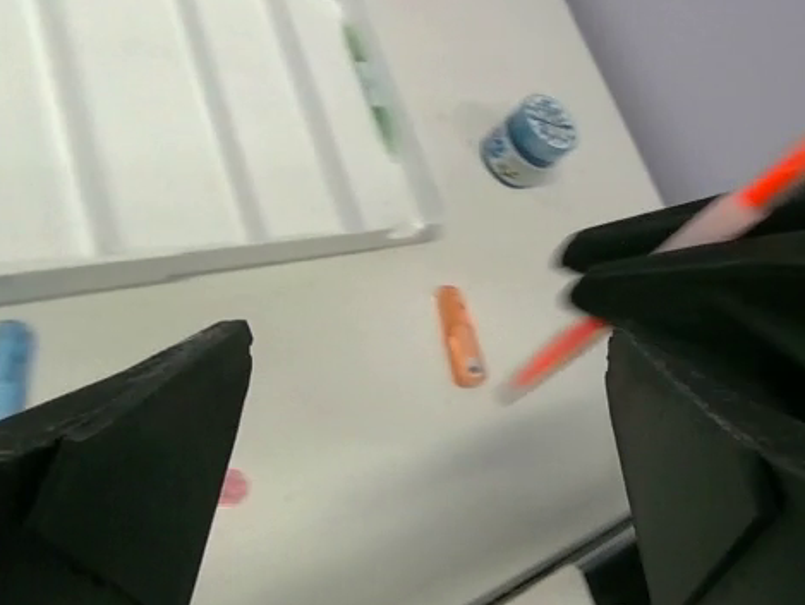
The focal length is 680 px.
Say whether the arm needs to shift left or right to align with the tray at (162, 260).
Left
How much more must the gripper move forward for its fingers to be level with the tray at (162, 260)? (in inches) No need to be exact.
7 inches
